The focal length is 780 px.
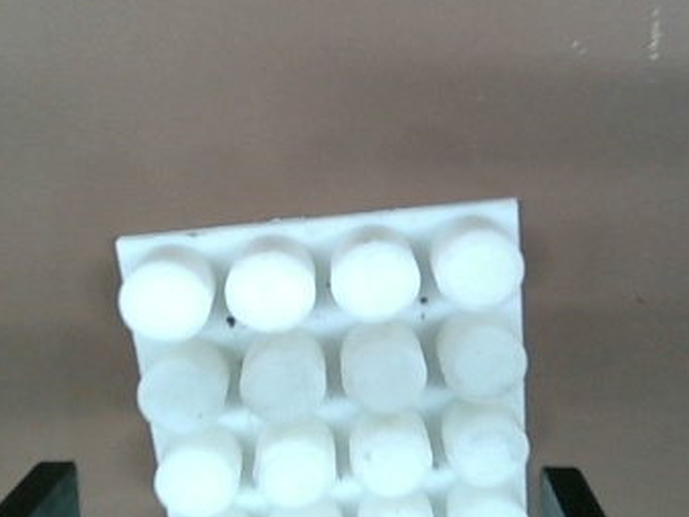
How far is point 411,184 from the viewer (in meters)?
0.25

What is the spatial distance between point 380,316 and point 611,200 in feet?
0.28

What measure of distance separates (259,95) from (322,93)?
1.9cm

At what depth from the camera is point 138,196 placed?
0.25 m

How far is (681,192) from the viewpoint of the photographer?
0.25 meters

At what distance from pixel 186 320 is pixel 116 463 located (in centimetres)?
7.5

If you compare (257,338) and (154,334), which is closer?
(154,334)

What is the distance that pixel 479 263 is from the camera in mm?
239

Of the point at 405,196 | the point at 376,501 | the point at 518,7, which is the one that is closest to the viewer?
the point at 518,7

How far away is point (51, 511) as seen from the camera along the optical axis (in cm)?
14.2

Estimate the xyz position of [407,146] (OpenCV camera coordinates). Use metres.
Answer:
(0.020, -0.036, 0.246)

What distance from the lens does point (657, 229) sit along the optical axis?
0.847ft

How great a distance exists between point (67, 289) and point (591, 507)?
18.5 centimetres

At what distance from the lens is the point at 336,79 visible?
0.24m

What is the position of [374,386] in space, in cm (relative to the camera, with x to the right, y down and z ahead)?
(1.0, 4.0, 25.1)

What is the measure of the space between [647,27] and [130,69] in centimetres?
16.0

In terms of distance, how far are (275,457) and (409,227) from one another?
8.9cm

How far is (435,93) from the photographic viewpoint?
24.1cm

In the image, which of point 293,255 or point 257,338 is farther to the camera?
point 257,338

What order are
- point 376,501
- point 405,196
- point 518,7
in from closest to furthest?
point 518,7
point 405,196
point 376,501

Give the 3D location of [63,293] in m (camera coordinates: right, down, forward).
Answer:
(-0.092, 0.011, 0.260)

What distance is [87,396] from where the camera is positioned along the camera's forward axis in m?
0.27

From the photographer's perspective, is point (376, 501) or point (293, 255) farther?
point (376, 501)
